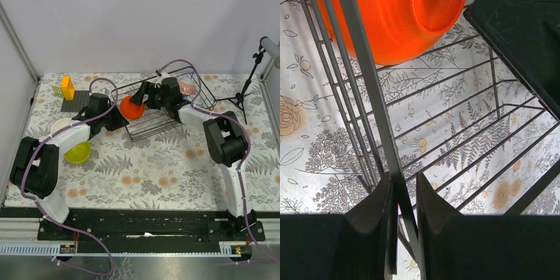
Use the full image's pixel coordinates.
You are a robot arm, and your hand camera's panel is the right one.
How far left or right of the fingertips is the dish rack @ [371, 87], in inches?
left by 0.5 in
